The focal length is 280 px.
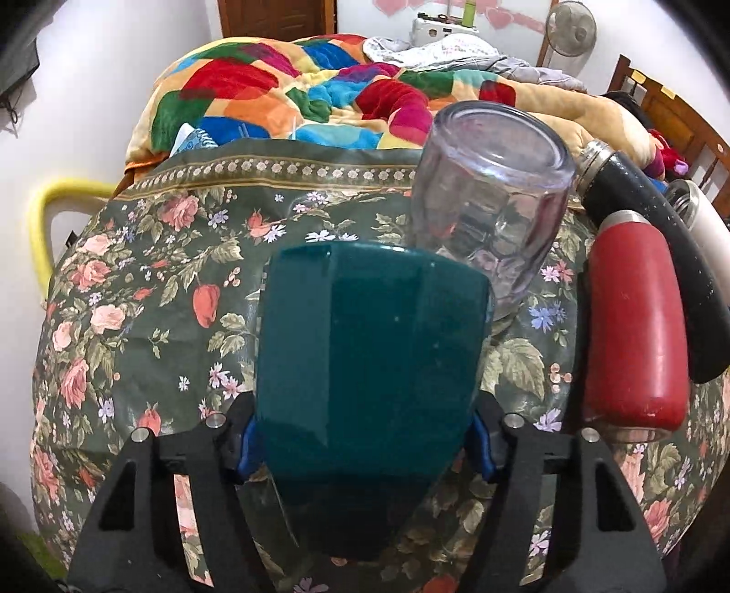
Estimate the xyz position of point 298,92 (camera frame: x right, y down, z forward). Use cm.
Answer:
(-12.6, -37.4, 41.3)

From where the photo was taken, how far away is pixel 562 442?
6.1cm

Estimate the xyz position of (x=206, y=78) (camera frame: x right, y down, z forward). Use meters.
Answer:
(-0.270, -0.365, 0.309)

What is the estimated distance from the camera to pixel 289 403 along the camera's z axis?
2.56 inches

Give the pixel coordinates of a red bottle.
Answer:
[634, 319]

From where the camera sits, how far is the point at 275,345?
0.066 meters

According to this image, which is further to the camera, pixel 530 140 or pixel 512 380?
pixel 512 380

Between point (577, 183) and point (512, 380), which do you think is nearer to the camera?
point (512, 380)

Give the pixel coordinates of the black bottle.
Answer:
(675, 254)

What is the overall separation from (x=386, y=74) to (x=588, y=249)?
0.534m

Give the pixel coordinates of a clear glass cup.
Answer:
[487,214]

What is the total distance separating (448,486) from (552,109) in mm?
655

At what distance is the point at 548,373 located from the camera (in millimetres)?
115

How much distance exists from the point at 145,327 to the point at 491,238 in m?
0.195

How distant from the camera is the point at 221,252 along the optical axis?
155mm

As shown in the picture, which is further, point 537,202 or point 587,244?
point 587,244

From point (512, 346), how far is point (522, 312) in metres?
0.021

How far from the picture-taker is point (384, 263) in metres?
0.059

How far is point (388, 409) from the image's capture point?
63 mm

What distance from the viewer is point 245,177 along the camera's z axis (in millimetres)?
273

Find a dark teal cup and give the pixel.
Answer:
[368,356]
